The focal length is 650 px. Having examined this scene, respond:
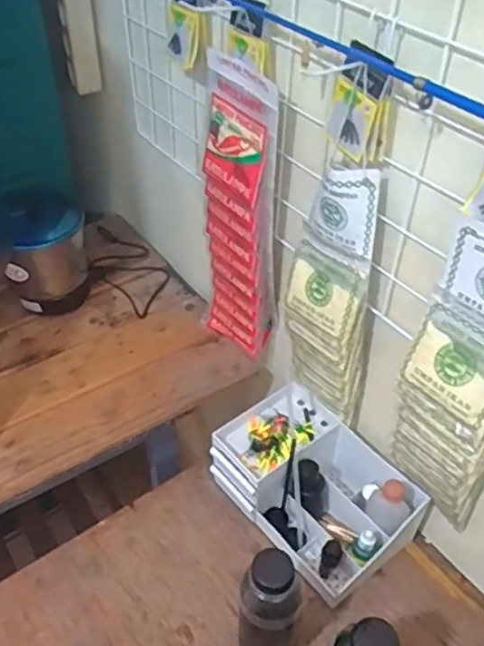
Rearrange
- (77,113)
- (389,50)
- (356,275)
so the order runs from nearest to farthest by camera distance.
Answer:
(389,50)
(356,275)
(77,113)

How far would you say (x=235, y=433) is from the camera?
33.02 inches

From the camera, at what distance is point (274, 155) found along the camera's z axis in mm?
697

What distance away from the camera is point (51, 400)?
34.33 inches

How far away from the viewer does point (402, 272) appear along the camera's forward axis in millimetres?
664

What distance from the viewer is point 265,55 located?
0.650 metres

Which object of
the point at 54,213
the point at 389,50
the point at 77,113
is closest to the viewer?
the point at 389,50

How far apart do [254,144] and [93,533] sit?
0.519m

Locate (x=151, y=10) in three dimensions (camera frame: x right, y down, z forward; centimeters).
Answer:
(-11.2, -38.5, 79.7)

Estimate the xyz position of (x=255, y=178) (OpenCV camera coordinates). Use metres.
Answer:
(0.014, -0.157, 0.708)

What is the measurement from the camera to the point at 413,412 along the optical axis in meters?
0.666

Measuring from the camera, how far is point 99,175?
113.2cm

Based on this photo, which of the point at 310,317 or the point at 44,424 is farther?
the point at 44,424

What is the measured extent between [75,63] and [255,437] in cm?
59.6

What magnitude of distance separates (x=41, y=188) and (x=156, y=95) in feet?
1.106

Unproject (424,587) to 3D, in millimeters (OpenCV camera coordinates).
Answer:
(214, 312, 783)

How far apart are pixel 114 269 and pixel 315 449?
44.7 centimetres

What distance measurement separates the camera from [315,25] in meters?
0.608

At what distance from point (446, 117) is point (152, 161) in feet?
1.992

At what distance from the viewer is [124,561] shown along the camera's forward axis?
31.51 inches

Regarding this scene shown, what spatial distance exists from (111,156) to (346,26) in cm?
60.5

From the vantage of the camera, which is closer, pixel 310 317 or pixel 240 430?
pixel 310 317

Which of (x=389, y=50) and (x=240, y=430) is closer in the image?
(x=389, y=50)
